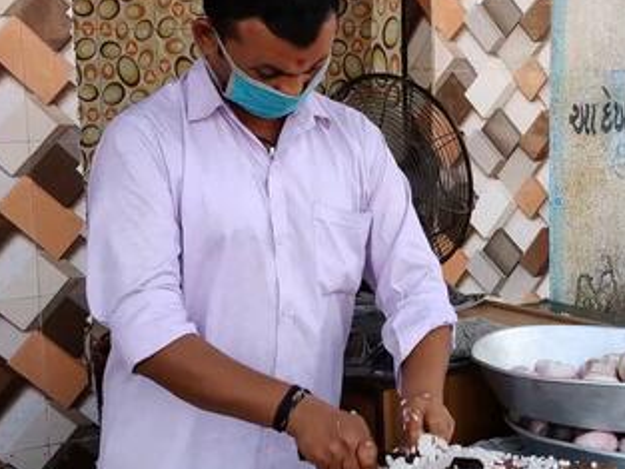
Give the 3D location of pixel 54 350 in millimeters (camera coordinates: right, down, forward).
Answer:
(-637, 289, 2940)

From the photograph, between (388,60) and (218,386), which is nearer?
(218,386)

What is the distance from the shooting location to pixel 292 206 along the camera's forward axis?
6.77 feet

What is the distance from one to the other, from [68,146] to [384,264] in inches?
40.9

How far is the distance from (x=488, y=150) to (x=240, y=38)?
6.29ft

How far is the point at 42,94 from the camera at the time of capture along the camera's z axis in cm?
284

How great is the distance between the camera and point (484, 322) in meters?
2.68

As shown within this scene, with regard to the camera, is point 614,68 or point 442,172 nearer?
point 442,172

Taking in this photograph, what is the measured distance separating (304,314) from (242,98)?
40 centimetres

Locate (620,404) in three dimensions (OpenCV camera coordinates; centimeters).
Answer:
(52, 29, 191)

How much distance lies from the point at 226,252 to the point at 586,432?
2.31 ft

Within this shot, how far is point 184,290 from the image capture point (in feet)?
6.70

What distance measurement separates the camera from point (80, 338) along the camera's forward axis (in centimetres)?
296

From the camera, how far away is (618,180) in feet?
13.8

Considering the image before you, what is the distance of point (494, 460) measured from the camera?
1.77 meters

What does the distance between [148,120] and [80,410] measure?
123 centimetres

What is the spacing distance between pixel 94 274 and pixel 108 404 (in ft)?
1.13

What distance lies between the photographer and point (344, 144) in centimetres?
216

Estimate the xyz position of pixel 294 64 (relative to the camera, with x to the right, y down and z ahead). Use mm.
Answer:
(-28, -274, 1887)

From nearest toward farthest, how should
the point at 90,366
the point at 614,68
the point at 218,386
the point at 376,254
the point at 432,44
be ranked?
the point at 218,386 < the point at 376,254 < the point at 90,366 < the point at 432,44 < the point at 614,68

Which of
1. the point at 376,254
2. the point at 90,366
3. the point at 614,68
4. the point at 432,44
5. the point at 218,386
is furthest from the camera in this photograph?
the point at 614,68

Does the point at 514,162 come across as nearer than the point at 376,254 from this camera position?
No

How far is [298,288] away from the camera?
2.09 meters
